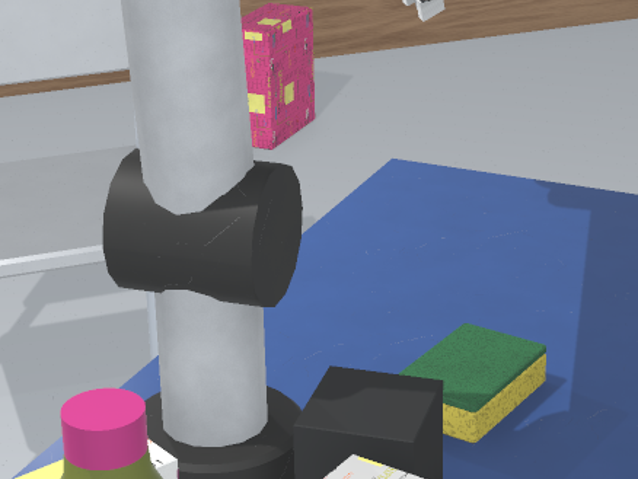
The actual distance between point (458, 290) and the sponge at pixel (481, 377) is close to two hundred eleven millimetres.
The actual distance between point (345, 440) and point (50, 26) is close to one thousand eight hundred twelve millimetres.
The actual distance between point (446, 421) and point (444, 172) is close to five hundred ten millimetres.
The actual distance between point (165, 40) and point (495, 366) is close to three hundred eighty-two millimetres.
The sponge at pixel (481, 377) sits one thousand one hundred sixty-one millimetres from the camera.
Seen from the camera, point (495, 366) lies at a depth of one thousand one hundred seventy-seven millimetres.
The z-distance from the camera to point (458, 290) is one thousand three hundred sixty-five millimetres.
